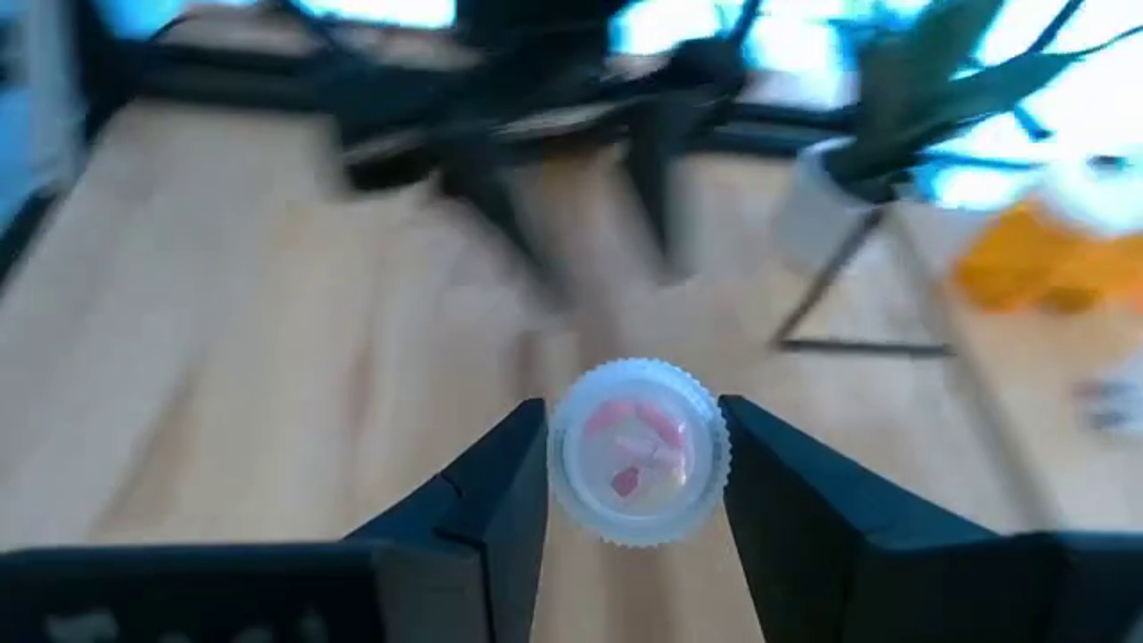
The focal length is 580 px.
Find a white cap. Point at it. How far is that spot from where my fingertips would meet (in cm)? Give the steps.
Where the fingertips would meet: pixel (638, 420), depth ≈ 10.9 cm
White cap: pixel (636, 427), depth ≈ 9.7 cm
Forward = object depth - fingertip depth = 9.7 - 10.9 = -1.2 cm
Right of the fingertips ≈ -0.1 cm
Down from the fingertips ≈ -0.1 cm
Straight-line distance = √(forward² + right² + down²) = √((-1.2)² + (-0.1)² + (-0.1)²) = 1.2 cm
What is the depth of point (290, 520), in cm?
30.7
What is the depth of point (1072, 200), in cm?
24.2
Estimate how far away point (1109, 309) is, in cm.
30.7
